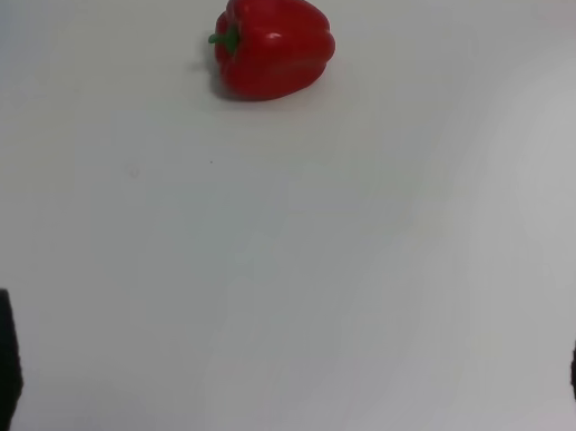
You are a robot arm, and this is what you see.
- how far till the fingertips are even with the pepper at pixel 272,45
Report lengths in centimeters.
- 38.6 centimeters
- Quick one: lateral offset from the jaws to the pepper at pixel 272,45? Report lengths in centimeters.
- left 1.3 centimeters
